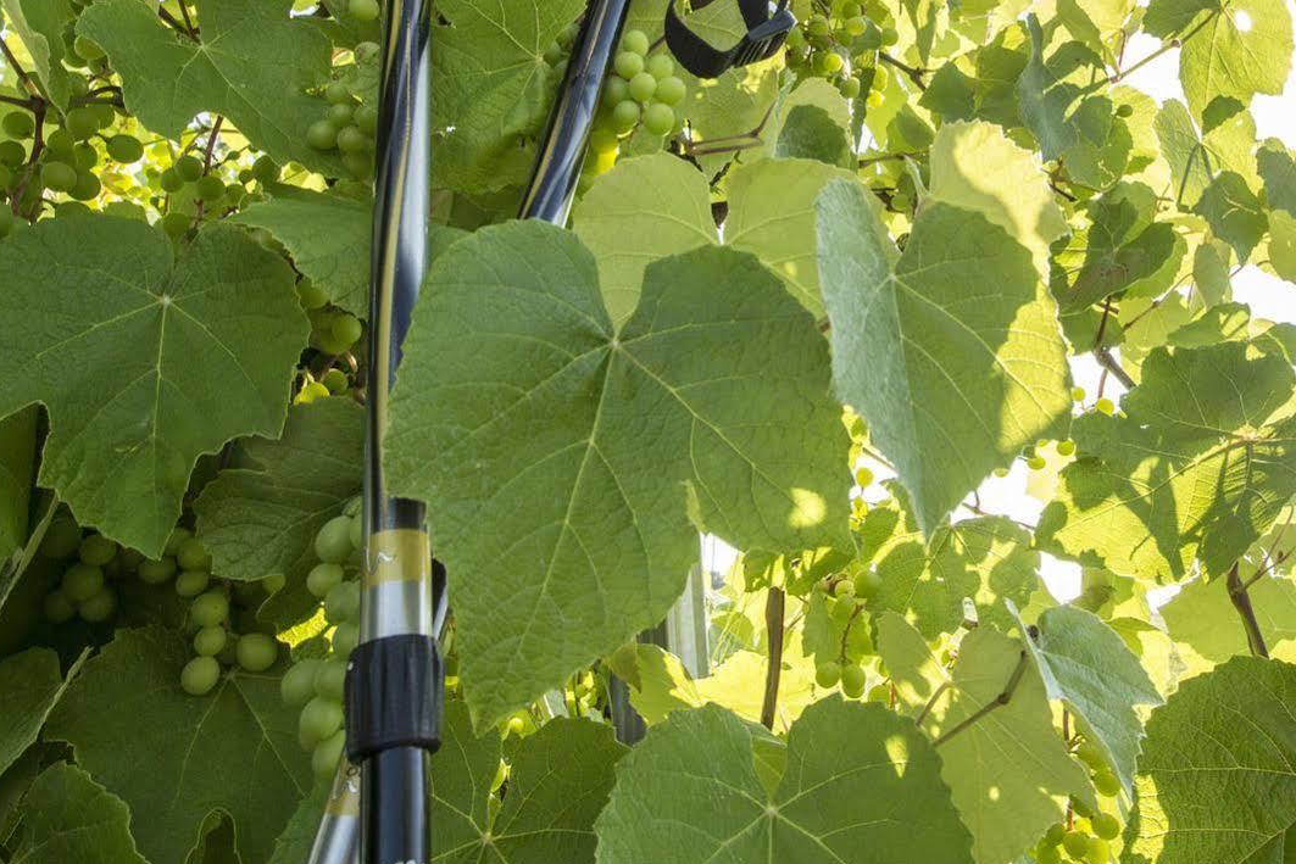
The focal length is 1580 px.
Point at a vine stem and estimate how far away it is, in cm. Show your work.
Position in the image: (772, 658)
Opposite edges: (769, 731), (777, 585)
Span in the image = √((777 − 769)² + (731 − 585)²) = 146 px
Real span ≈ 8.2 cm
Depth = focal length × real span ÷ span in the image = 1580 × 8.2 ÷ 146 = 88.7 cm
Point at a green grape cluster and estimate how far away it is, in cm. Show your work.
Position in the image: (338, 644)
Opposite edges: (318, 775), (343, 512)
Span in the image = √((343 − 318)² + (775 − 512)²) = 264 px
Real span ≈ 9.9 cm
Depth = focal length × real span ÷ span in the image = 1580 × 9.9 ÷ 264 = 59.2 cm
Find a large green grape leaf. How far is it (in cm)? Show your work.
Position in the image: (601, 439)
Opposite edges: (440, 551), (806, 312)
Span in the image = √((806 − 440)² + (551 − 312)²) = 437 px
Real span ≈ 15.3 cm
Depth = focal length × real span ÷ span in the image = 1580 × 15.3 ÷ 437 = 55.3 cm
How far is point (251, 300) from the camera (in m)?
0.653
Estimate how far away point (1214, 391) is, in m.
0.881
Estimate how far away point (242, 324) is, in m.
0.650
